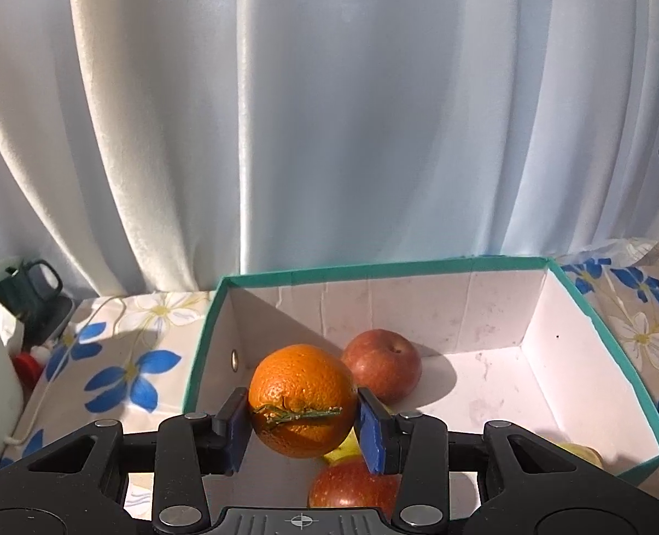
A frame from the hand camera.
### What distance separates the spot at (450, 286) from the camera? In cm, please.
33.5cm

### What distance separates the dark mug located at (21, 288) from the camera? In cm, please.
40.1cm

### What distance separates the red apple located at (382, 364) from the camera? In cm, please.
30.4cm

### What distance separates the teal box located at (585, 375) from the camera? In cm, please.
26.9cm

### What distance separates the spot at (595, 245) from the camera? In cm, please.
51.6cm

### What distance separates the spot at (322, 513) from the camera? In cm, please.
6.0cm

